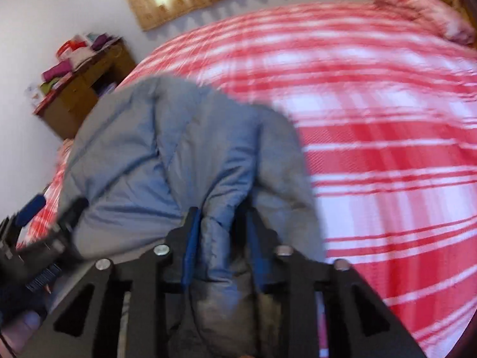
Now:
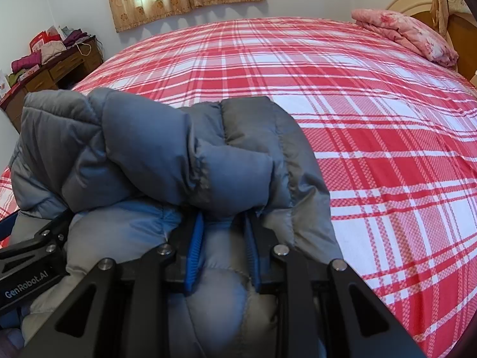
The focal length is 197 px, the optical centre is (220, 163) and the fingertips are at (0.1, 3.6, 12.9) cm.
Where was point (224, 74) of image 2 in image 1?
[249, 74]
